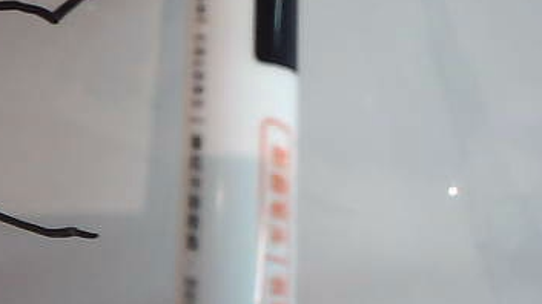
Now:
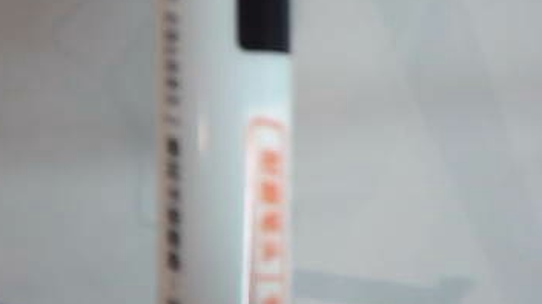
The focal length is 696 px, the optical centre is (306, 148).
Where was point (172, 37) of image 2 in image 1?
moved
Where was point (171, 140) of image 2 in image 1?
moved
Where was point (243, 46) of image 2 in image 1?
moved
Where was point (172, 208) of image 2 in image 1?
moved
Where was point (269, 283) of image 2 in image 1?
moved
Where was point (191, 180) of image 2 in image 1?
moved
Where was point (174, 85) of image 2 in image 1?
moved
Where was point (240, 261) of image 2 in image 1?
moved
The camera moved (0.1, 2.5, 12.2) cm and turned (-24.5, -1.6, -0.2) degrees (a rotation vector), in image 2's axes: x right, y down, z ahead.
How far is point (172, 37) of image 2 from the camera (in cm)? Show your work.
In image 1: it moved, so can't triangulate
Depth by eye: about 8.3 cm
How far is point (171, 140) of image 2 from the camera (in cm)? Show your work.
In image 1: it moved, so can't triangulate
Depth by eye: about 8.2 cm
